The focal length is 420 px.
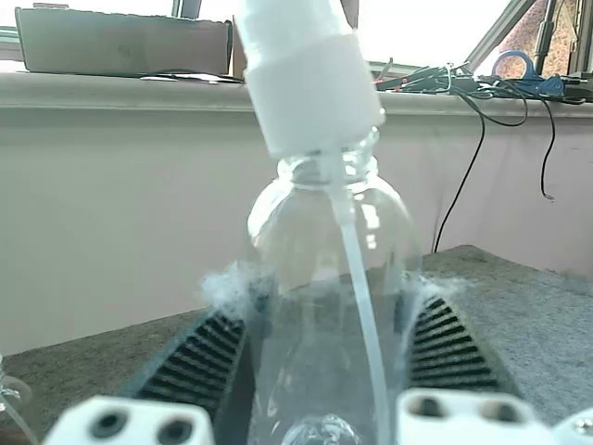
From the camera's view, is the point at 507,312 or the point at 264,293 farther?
the point at 507,312

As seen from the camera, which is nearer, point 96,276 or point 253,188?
point 96,276

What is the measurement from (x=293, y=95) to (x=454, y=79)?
2.081ft

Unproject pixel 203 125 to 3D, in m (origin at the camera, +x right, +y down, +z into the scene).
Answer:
(-0.099, -0.101, 0.442)

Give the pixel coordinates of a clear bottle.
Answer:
(324, 269)

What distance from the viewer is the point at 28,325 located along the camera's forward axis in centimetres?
41.6

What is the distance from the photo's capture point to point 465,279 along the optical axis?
606 millimetres

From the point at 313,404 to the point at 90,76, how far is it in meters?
0.344

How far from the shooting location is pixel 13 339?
1.354 ft

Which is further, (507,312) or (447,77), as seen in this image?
(447,77)

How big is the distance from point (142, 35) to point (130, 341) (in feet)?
0.985

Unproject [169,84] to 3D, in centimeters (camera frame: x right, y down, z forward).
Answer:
(-11.7, -12.6, 38.6)

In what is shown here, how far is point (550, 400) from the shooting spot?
349 mm

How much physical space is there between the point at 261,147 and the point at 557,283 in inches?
17.81

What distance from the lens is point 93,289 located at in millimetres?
436

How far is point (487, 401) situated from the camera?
0.074 m

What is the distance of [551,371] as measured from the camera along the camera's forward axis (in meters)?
0.389

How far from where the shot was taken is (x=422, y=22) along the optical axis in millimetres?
770
